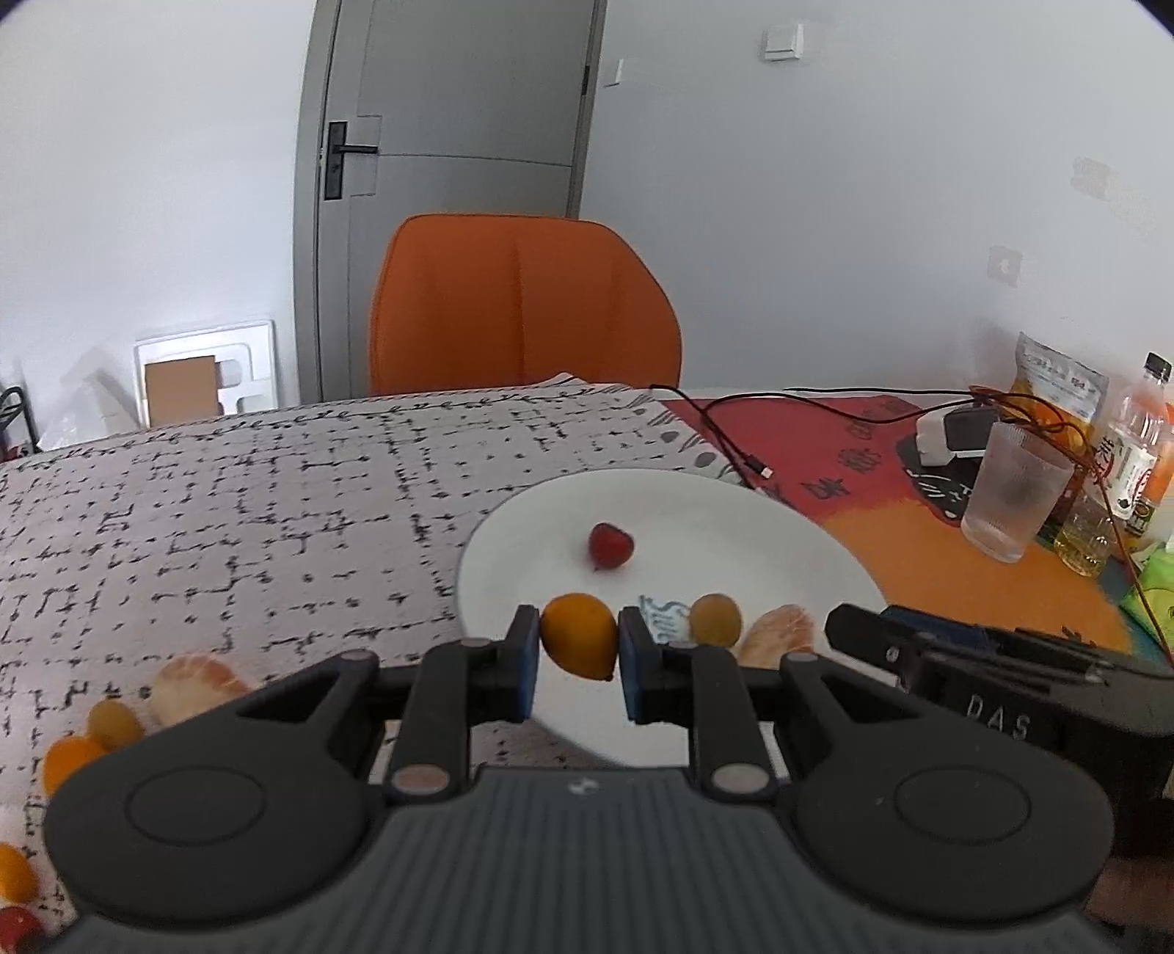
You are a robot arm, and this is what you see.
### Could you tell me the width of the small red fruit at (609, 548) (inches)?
It's about 0.9in across.

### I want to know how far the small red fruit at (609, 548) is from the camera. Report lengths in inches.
It's about 11.1in away.

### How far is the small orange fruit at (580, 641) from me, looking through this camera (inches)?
5.3in.

